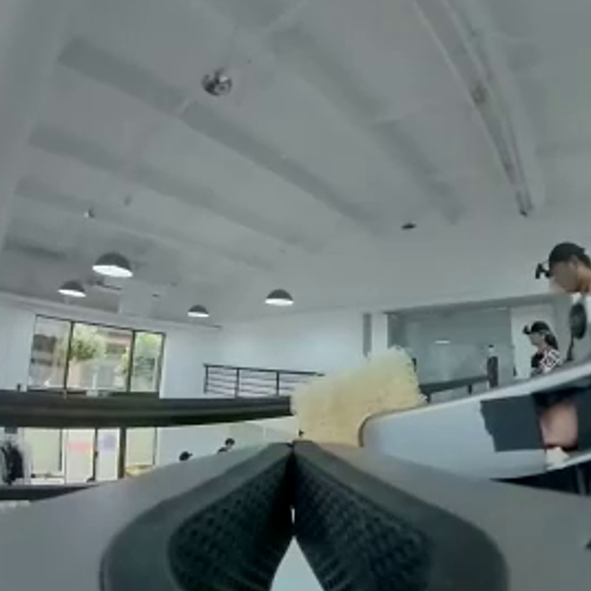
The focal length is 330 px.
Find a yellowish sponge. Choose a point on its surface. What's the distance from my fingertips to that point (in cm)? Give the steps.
Where the fingertips would meet: at (315, 438), depth ≈ 11.0 cm
Yellowish sponge: at (359, 392), depth ≈ 16.4 cm
Ahead = object depth − fingertip depth = 16.4 − 11.0 = 5.4 cm
Right of the fingertips ≈ 2.6 cm
Down from the fingertips ≈ 0.1 cm
Straight-line distance = √(ahead² + right² + down²) = √(5.4² + 2.6² + 0.1²) = 6.0 cm
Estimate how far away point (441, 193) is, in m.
4.541
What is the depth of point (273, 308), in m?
6.350
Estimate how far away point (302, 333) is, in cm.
602.2
